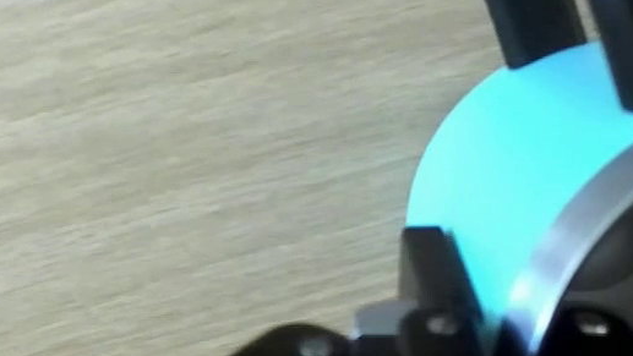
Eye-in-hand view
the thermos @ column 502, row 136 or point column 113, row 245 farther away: point column 113, row 245
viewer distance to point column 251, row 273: 9.6 in
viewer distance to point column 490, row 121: 6.6 in
